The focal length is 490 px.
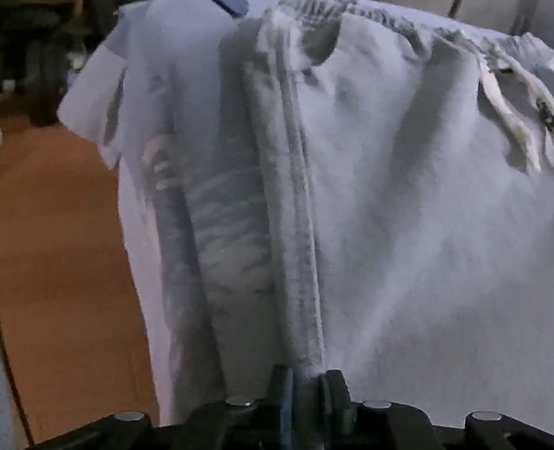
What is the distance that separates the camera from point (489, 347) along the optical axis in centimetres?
18.3

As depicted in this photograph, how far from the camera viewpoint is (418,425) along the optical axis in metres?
0.08

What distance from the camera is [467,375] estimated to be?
17.1cm

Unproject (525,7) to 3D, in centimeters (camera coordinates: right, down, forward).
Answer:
(52.3, -47.7, 91.1)

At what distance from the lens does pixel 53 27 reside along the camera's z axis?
3.085 ft

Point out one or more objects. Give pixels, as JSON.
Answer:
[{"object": "wooden floor", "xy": [56, 242]}]

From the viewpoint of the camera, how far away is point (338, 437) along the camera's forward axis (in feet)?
0.29

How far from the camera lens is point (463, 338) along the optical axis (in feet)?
0.60

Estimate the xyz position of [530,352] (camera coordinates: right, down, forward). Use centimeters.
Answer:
(10.4, 5.2, 18.3)

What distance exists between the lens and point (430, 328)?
7.27 inches

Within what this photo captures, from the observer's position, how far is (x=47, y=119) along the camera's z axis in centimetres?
92.3

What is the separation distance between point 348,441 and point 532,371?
0.418ft
